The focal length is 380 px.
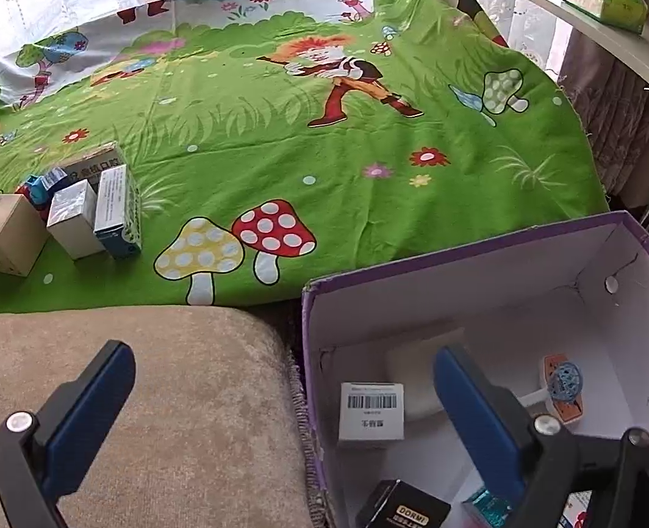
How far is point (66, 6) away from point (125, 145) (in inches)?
20.09

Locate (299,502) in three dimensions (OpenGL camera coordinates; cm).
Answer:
(-0.8, -10.5, -14.1)

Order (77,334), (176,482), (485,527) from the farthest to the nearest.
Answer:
(485,527)
(77,334)
(176,482)

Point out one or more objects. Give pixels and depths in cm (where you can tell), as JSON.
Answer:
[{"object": "purple storage box", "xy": [646, 345]}, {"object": "beige cushion", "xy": [158, 435], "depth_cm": 12.8}]

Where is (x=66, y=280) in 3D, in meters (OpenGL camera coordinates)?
(-0.198, -0.016, -0.241)

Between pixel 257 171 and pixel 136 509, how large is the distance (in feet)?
0.855

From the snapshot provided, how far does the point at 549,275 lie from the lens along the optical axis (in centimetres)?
31.1

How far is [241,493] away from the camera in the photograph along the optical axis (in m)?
0.123

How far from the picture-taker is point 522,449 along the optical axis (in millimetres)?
65

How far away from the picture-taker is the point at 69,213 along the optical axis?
0.729ft

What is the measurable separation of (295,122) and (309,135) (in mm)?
25

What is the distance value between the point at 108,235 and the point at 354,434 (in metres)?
0.209

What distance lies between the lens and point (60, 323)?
6.73 inches

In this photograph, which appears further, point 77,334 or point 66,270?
point 66,270

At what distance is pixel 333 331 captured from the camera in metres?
0.284

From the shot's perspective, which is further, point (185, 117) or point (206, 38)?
point (206, 38)

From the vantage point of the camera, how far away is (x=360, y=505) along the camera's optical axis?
0.236 m

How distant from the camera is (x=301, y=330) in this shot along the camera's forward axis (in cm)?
26.0
